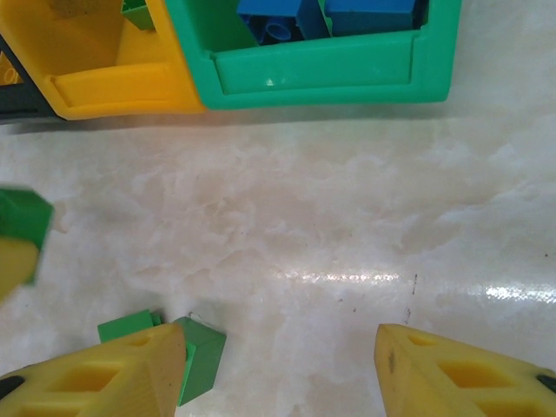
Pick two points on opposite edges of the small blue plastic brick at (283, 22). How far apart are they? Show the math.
Actual span ~ 4.0 cm
Opposite edges: (244, 22), (325, 22)
Span in the image = 325 - 244 = 81 px
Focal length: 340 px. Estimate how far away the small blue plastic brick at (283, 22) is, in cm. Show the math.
Depth = focal length * actual span / span in the image = 340 * 4.0 / 81 = 16.8 cm
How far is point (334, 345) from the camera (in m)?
0.170
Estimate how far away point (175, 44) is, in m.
0.165
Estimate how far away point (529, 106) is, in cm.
15.2
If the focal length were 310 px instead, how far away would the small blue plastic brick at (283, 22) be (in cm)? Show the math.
Depth = focal length * actual span / span in the image = 310 * 4.0 / 81 = 15.3 cm
